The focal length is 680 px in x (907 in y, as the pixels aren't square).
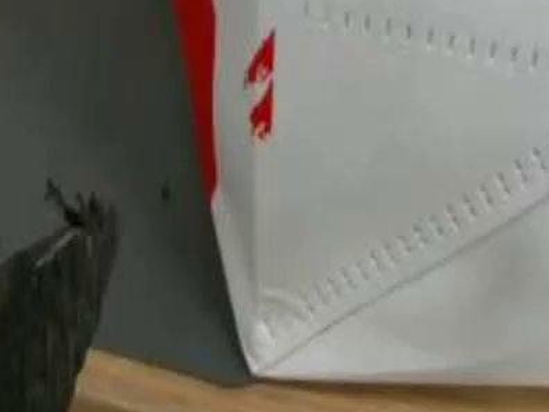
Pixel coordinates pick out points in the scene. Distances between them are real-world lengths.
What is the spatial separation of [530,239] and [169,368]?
118 millimetres

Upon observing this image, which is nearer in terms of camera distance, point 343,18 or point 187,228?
point 343,18

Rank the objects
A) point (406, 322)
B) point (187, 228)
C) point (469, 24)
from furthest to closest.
point (187, 228)
point (406, 322)
point (469, 24)

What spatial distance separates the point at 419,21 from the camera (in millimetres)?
157

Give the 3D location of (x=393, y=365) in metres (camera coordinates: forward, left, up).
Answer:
(0.204, -0.037, -0.037)

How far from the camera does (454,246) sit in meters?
0.181

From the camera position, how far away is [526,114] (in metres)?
0.160

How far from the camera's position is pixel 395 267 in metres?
0.188

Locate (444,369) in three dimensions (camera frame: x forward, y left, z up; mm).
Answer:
(200, -52, -37)

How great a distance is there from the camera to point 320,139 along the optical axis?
17.6cm

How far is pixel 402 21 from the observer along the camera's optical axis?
158 millimetres

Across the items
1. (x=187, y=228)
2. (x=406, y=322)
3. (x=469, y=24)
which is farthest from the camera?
(x=187, y=228)

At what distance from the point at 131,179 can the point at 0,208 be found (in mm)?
49

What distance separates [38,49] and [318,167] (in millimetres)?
192

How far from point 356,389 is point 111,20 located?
0.640 ft

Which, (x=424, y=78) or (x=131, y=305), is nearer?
(x=424, y=78)

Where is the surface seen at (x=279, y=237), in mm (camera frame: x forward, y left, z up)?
(193, -2, -7)

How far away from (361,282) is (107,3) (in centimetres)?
20.6

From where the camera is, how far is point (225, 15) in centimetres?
17.7

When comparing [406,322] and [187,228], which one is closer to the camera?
[406,322]

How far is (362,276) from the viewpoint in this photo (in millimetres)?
193

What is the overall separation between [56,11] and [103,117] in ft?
0.214

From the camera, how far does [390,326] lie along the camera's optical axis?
0.199 m
